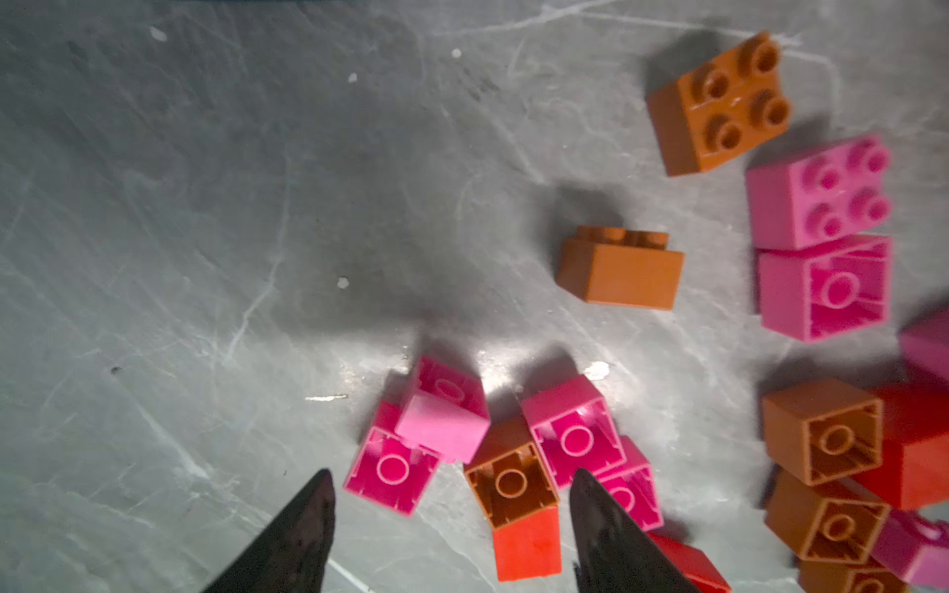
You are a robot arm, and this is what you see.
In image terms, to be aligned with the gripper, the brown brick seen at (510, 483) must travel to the left.
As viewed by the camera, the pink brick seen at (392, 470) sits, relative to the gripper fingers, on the left.
